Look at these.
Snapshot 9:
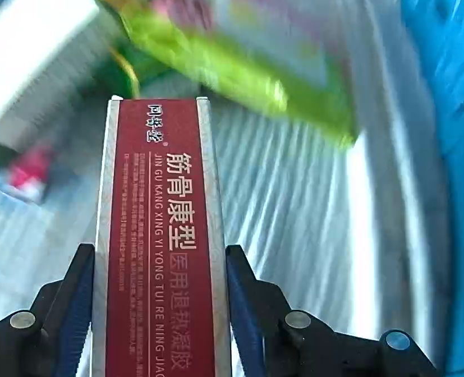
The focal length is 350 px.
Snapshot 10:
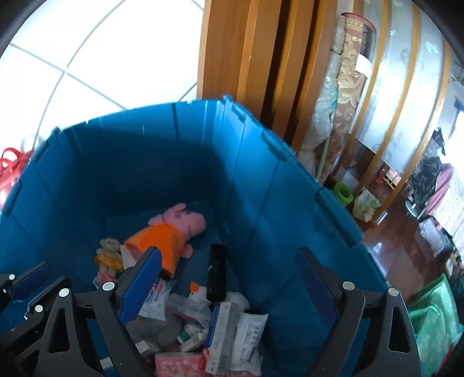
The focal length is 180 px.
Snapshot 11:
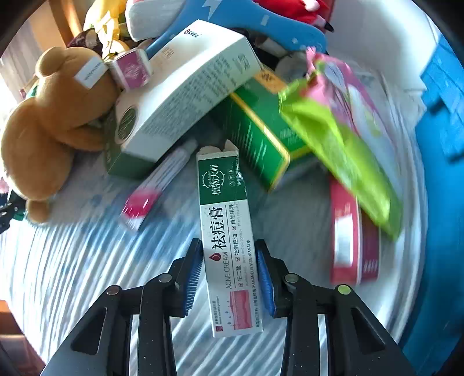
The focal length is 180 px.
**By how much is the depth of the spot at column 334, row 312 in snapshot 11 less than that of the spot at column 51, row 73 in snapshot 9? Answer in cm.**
12 cm

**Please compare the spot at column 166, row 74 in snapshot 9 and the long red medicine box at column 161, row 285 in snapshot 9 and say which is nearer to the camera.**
the long red medicine box at column 161, row 285 in snapshot 9

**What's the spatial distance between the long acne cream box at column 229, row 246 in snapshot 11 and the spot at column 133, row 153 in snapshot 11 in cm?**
about 10 cm

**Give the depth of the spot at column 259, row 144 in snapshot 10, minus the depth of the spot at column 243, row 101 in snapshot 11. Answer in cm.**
12 cm

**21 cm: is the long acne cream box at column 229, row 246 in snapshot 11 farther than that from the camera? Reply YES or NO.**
NO

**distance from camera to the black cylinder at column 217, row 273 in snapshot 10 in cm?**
about 33 cm

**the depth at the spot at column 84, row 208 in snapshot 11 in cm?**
about 14 cm

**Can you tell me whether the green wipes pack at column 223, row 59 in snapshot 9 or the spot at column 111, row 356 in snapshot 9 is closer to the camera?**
the spot at column 111, row 356 in snapshot 9

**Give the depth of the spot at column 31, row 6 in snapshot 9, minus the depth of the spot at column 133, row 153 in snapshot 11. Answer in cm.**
5 cm

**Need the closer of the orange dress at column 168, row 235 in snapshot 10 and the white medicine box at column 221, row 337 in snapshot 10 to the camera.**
the white medicine box

